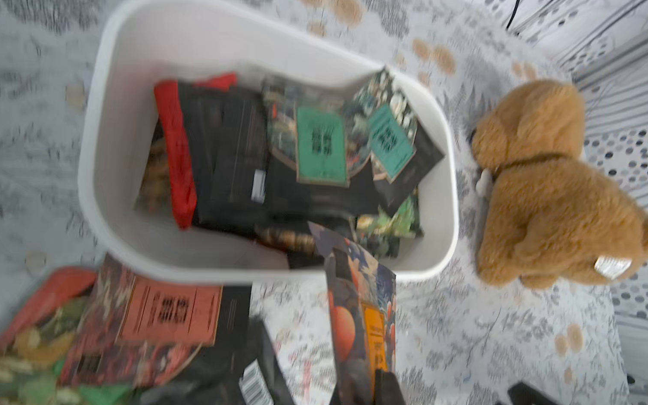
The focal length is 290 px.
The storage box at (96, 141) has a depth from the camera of 6.1 inches.
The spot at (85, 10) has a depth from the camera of 9.2 inches.
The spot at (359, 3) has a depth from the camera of 13.7 inches.
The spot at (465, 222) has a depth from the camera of 13.3 inches.
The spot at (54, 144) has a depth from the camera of 8.2 inches.
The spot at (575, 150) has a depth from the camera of 11.8 inches.
